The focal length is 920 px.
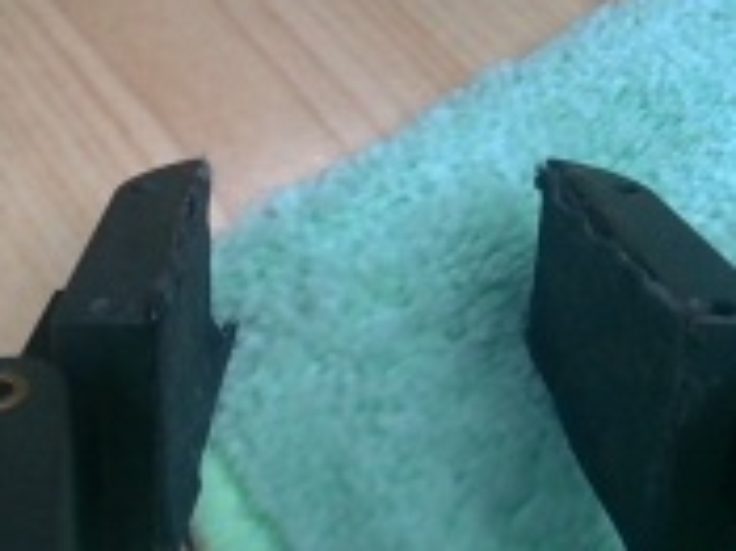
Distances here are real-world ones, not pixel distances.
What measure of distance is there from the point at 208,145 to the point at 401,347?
1.53 inches

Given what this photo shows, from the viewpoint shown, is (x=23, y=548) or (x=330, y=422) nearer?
(x=23, y=548)

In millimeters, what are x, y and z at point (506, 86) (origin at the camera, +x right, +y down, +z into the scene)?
(20, -28, 133)

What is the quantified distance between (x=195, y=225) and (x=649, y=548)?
49mm

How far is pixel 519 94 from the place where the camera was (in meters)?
0.132

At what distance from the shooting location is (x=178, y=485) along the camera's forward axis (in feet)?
0.255

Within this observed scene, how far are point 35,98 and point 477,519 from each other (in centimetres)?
8.2

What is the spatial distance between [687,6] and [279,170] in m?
0.070

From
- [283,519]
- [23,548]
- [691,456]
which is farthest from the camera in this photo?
[283,519]

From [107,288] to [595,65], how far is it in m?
0.089

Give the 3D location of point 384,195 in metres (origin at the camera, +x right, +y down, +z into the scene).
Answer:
(0.002, -0.011, 0.123)

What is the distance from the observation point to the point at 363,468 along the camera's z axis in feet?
0.352

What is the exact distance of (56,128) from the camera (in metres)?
0.124

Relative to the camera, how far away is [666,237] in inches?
3.21

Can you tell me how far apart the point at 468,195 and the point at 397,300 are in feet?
0.061

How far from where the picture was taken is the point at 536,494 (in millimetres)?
108

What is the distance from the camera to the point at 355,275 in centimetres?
11.8

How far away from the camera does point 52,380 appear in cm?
6.8

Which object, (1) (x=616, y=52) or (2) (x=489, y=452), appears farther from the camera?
(1) (x=616, y=52)

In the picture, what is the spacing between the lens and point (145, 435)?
0.072 meters

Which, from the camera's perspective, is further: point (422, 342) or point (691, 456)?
point (422, 342)

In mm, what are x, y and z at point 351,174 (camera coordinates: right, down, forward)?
(-2, -14, 124)

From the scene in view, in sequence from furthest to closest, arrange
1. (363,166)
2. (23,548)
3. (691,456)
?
(363,166) > (691,456) > (23,548)
